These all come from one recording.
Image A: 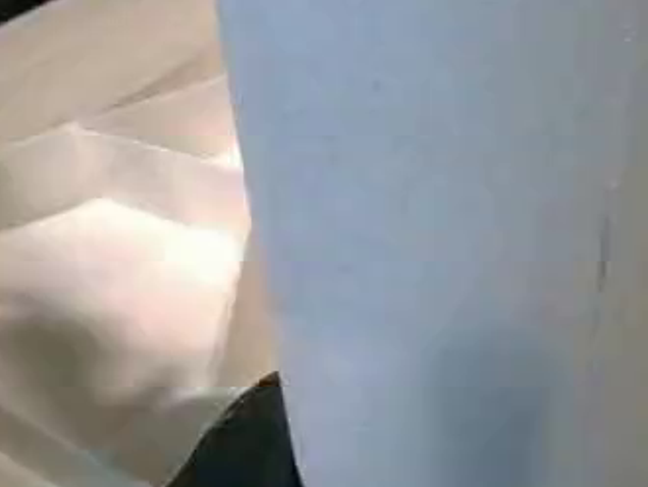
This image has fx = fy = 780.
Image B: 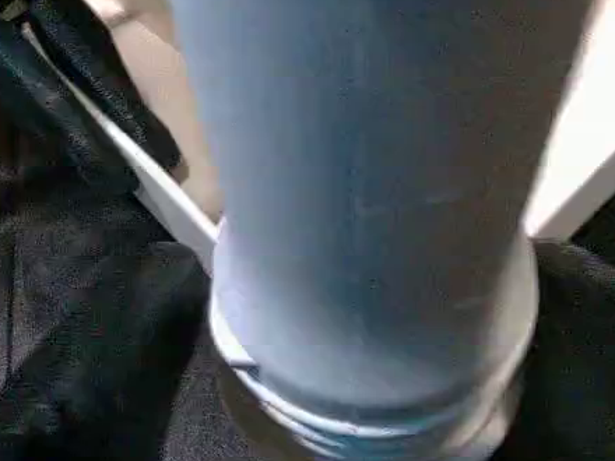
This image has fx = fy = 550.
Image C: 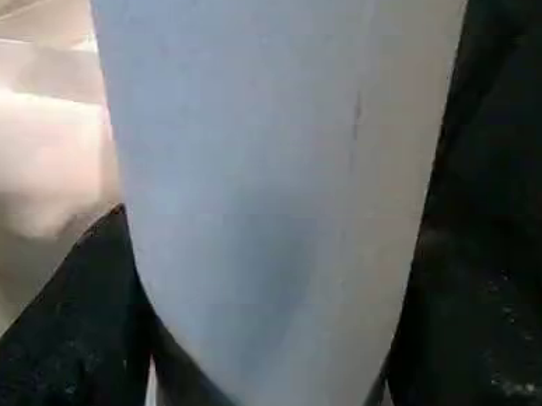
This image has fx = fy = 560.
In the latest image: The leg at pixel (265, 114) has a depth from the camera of 5.1cm.
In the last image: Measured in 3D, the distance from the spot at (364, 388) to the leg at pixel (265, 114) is 4.4cm.
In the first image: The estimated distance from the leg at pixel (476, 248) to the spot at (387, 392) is 1.4cm.
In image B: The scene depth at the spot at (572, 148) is 19.6cm.
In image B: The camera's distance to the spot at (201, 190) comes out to 20.1cm.
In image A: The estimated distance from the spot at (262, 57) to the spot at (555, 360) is 3.0cm.
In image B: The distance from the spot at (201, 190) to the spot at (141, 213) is 2.4cm.
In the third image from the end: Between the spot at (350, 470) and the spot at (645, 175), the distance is 3.4cm.
